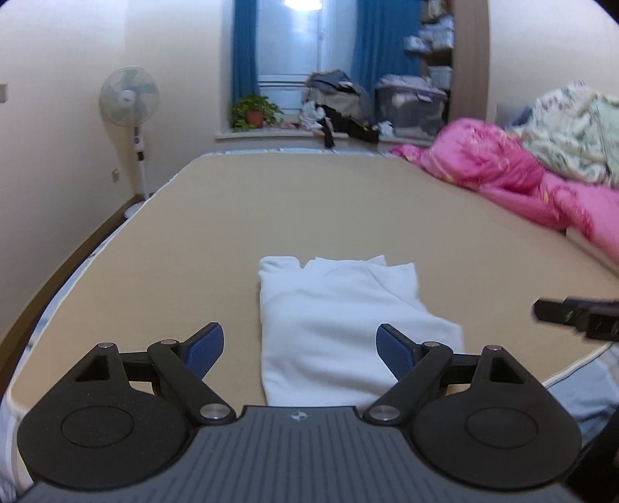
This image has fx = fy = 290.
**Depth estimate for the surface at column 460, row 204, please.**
3.2 feet

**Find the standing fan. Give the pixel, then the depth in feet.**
column 129, row 96, 5.5 feet

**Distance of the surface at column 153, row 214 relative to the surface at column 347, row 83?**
7.7 feet

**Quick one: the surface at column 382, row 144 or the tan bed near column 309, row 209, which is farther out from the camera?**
The surface at column 382, row 144

